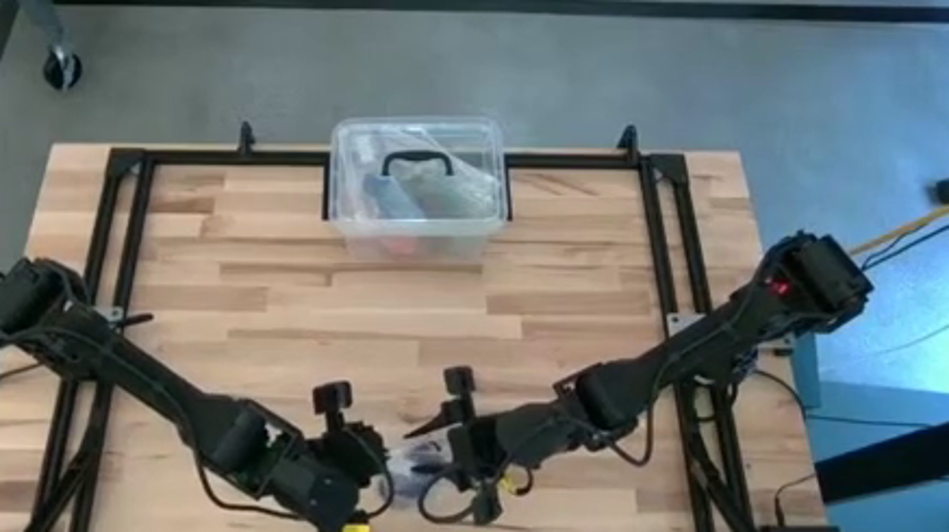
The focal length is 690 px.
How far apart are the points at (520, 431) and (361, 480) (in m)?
0.216
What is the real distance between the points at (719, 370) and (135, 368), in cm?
71.2
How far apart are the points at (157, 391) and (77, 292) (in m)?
0.129
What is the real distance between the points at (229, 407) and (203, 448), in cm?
4.6
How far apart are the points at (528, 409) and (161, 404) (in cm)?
36.5
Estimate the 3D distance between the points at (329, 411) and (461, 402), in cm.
15.8
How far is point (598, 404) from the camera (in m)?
0.749
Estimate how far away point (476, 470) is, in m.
0.741
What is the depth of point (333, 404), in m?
0.822
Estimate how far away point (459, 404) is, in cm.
81.5
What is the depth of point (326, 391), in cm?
83.2
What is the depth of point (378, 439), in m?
0.774
